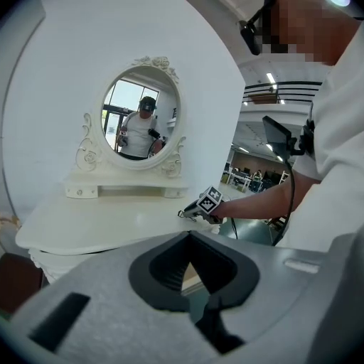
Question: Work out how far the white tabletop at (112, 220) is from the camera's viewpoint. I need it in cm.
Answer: ~38 centimetres

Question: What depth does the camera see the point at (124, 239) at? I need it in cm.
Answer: ~33 centimetres

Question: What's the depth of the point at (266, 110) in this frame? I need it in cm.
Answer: ~202 centimetres

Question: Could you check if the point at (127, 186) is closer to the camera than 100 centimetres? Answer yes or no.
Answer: yes

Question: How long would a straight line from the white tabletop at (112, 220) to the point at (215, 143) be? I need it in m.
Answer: ~0.95 metres

